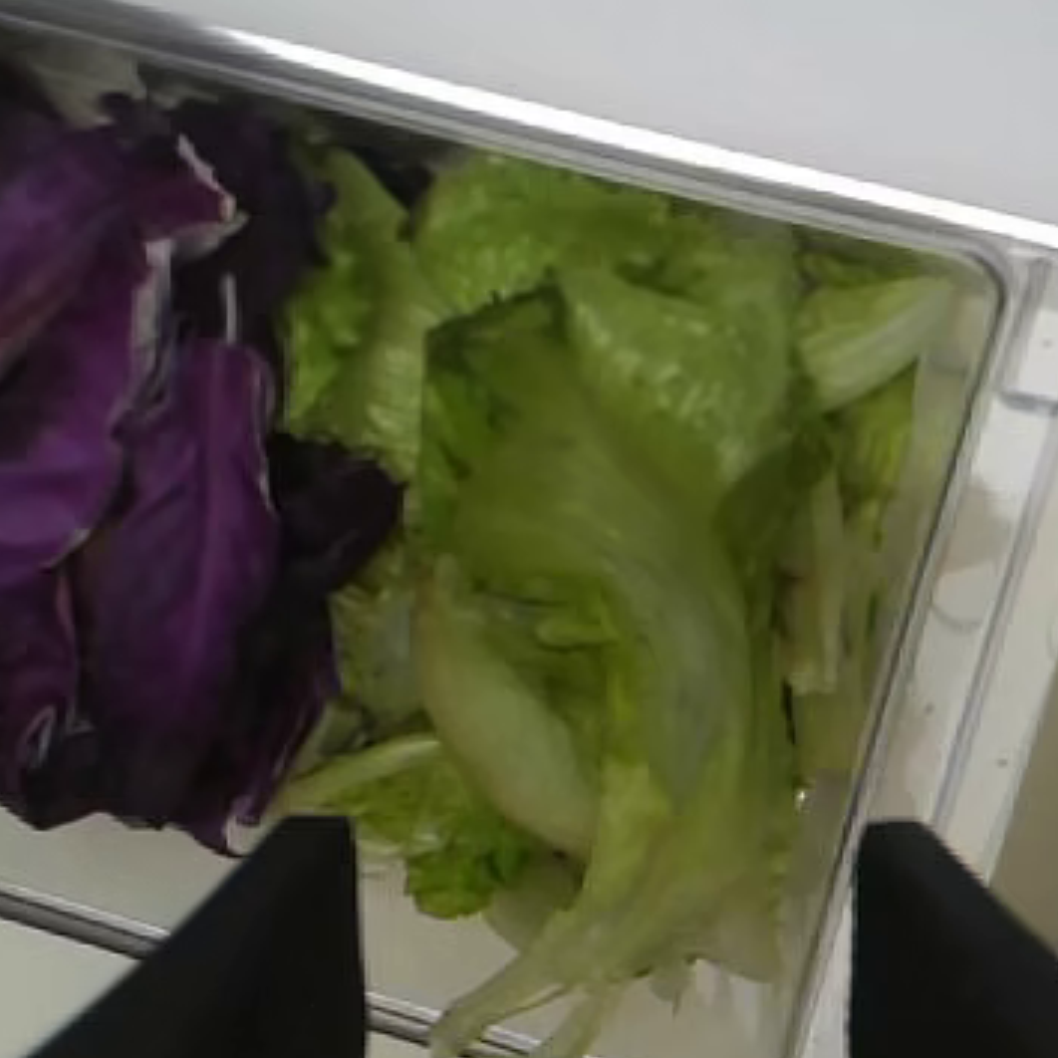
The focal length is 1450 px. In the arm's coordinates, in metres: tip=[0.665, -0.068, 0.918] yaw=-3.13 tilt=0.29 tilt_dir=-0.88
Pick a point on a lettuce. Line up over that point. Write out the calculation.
Lettuce: at (605, 518)
Spot straight below the gripper: (722, 656)
Error right in the image ≈ -0.017 m
Error up in the image ≈ 0.021 m
Image right, in the arm's axes = (cos(yaw), sin(yaw)) = (cos(-3.13), sin(-3.13)) = (-1.000, -0.012)
Image up, in the arm's axes = (-sin(yaw), cos(yaw)) = (0.012, -1.000)
Move = error right · image right + error up · image up = -0.017 · (-1.000, -0.012) + 0.021 · (0.012, -1.000) = (0.017, -0.021) m
New position = tip + move = (0.665, -0.068) + (0.017, -0.021) = (0.682, -0.089) m
Length of the move = √(0.017² + (-0.021)²) = 0.027 m
Already lined up (within 0.02 m)? 0.027 ≥ 0.02, so no
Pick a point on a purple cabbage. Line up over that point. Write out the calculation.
Purple cabbage: at (37, 518)
Spot straight below the gripper: (722, 656)
Error right in the image ≈ -0.113 m
Error up in the image ≈ 0.016 m
Image right, in the arm's axes = (cos(yaw), sin(yaw)) = (cos(-3.13), sin(-3.13)) = (-1.000, -0.012)
Image up, in the arm's axes = (-sin(yaw), cos(yaw)) = (0.012, -1.000)
Move = error right · image right + error up · image up = -0.113 · (-1.000, -0.012) + 0.016 · (0.012, -1.000) = (0.113, -0.015) m
New position = tip + move = (0.665, -0.068) + (0.113, -0.015) = (0.778, -0.083) m
Length of the move = √(0.113² + (-0.015)²) = 0.114 m
Already lined up (within 0.02 m)? 0.114 ≥ 0.02, so no
